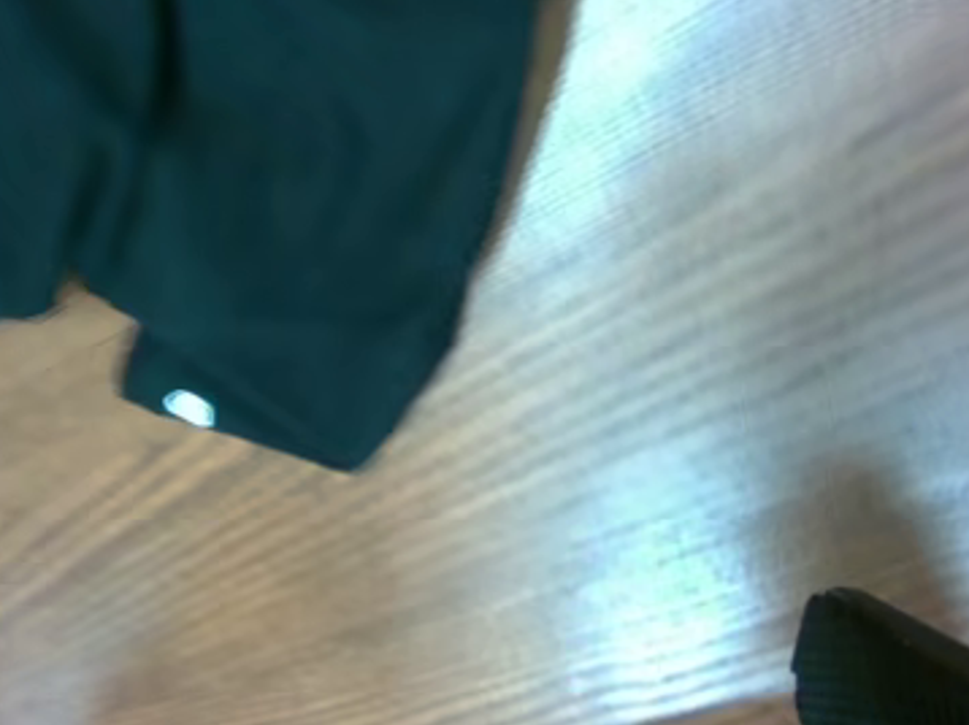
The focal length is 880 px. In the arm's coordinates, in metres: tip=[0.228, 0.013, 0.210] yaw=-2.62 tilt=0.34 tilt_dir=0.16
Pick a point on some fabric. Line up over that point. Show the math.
Fabric: pixel (4, 58)
Going straight down, the gripper lands at: (599, 220)
Gap right in the image ≈ -0.229 m
Gap up in the image ≈ 0.052 m
Image right, in the arm's axes = (cos(yaw), sin(yaw)) = (cos(-2.62), sin(-2.62)) = (-0.867, -0.498)
Image up, in the arm's axes = (-sin(yaw), cos(yaw)) = (0.498, -0.867)
Move = gap right × image right + gap up × image up = -0.229 × (-0.867, -0.498) + 0.052 × (0.498, -0.867) = (0.224, 0.069) m
Goal = tip + move = (0.228, 0.013) + (0.224, 0.069) = (0.452, 0.082) m
Distance to move = √(0.224² + 0.069²) = 0.234 m
Lined up before the move (within 0.02 m)? 0.234 ≥ 0.02, so no
